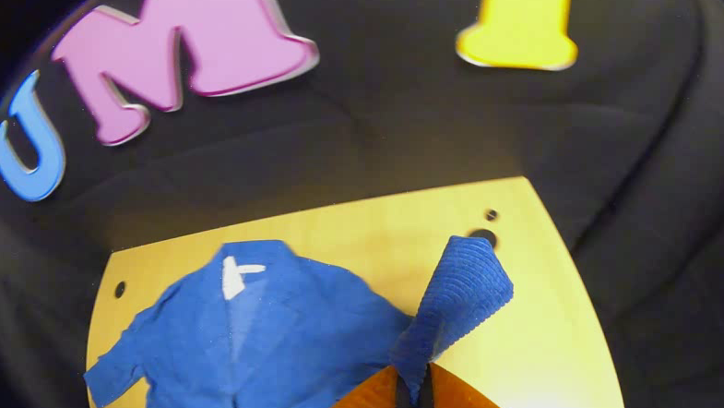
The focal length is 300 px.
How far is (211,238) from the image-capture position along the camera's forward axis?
575 millimetres

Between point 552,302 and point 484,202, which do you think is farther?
point 484,202

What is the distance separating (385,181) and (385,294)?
0.681 feet

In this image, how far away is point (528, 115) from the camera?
347 mm

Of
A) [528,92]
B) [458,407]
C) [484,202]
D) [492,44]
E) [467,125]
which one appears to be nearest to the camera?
[458,407]

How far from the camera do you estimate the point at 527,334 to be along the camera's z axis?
303mm

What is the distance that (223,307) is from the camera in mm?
435

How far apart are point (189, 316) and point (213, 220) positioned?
0.730ft

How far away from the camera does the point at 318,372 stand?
320mm

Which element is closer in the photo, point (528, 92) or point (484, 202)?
point (528, 92)

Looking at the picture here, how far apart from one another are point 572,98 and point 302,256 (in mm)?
505

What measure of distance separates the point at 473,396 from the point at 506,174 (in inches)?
18.45

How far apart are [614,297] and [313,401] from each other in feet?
2.597

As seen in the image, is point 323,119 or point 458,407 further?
point 323,119

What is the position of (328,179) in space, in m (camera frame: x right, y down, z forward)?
(-0.054, -0.045, 0.472)

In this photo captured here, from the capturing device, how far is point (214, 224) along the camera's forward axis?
22.64 inches

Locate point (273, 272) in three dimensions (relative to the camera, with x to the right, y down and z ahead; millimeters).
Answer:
(-149, 124, 462)

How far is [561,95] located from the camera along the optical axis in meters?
0.310

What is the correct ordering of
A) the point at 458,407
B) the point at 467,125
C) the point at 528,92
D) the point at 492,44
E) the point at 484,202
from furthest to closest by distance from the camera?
the point at 484,202, the point at 467,125, the point at 528,92, the point at 492,44, the point at 458,407

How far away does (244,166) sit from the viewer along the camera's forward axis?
42.1 cm

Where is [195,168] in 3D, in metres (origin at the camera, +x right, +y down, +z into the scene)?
(-0.259, -0.071, 0.407)

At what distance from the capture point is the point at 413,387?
3.73 inches

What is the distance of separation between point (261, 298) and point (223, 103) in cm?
32.9
